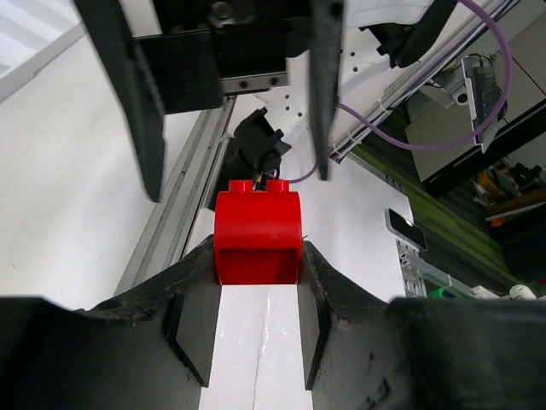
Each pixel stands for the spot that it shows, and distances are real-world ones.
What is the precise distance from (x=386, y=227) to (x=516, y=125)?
2.961m

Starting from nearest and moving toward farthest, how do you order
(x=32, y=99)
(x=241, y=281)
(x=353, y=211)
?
(x=241, y=281)
(x=32, y=99)
(x=353, y=211)

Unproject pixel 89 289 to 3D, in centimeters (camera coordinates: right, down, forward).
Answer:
(-22.0, 9.7, 39.8)

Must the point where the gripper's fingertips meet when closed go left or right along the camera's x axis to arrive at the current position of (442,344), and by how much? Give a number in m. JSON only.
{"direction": "right", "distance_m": 0.022}

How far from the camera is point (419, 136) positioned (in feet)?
12.966

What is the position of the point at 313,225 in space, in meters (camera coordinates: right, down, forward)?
(0.086, 0.037, 0.708)

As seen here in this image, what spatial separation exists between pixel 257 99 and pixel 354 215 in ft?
1.228

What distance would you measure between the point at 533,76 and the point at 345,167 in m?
3.128

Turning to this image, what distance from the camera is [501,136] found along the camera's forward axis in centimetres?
310.0

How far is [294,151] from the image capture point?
0.809 meters

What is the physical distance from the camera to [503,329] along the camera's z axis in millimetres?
31

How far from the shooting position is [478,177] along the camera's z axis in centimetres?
457.9

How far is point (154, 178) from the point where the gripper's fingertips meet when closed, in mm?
65

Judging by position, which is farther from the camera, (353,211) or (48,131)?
(353,211)

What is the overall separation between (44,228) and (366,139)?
345.5cm

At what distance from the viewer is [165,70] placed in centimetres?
19.9

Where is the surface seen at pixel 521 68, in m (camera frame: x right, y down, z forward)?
(2.321, -1.299, 3.091)

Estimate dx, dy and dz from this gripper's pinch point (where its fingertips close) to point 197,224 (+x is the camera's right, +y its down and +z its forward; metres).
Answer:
(-0.114, 0.009, 0.384)

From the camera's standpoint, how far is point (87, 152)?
49.4 centimetres

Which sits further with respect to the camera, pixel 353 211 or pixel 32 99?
pixel 353 211

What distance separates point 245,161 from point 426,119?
397.6 cm

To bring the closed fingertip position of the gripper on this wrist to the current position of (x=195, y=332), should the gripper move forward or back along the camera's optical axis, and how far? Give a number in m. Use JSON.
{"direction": "back", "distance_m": 0.056}

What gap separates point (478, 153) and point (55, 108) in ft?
12.063

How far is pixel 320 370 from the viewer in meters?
0.071

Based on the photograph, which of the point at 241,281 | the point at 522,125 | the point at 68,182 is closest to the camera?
the point at 241,281

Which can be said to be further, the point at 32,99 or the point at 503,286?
the point at 503,286

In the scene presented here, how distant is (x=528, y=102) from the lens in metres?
2.918
